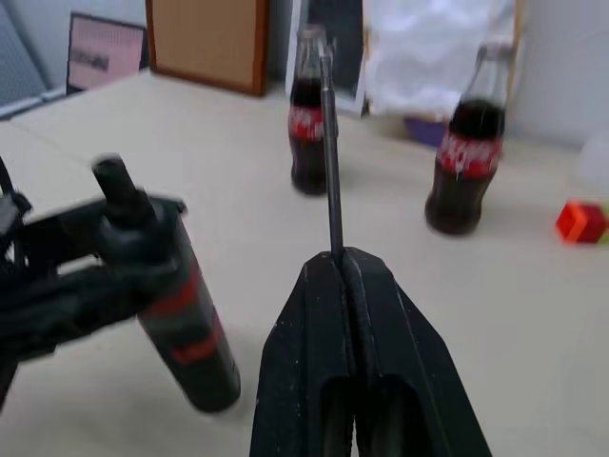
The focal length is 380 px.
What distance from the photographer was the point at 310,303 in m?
0.070

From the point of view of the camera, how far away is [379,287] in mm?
74

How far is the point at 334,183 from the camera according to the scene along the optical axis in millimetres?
104

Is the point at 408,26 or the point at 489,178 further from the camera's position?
the point at 408,26

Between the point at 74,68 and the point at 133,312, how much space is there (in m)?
1.195

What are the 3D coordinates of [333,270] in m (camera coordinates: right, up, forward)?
(0.007, -0.009, 0.080)

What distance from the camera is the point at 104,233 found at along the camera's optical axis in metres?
0.139

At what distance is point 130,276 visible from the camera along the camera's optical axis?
0.436 ft

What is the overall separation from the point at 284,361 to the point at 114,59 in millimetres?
1124

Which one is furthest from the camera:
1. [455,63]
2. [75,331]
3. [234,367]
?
[455,63]

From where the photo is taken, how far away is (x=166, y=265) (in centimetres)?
14.0

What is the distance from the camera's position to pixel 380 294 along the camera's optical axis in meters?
0.072

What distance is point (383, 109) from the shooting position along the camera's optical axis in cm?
50.7

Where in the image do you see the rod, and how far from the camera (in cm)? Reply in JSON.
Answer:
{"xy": [330, 162], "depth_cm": 10.4}

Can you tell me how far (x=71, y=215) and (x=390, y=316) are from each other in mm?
154

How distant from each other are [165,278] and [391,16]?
450 mm

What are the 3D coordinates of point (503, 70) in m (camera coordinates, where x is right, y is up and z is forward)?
(0.166, 0.128, 0.302)
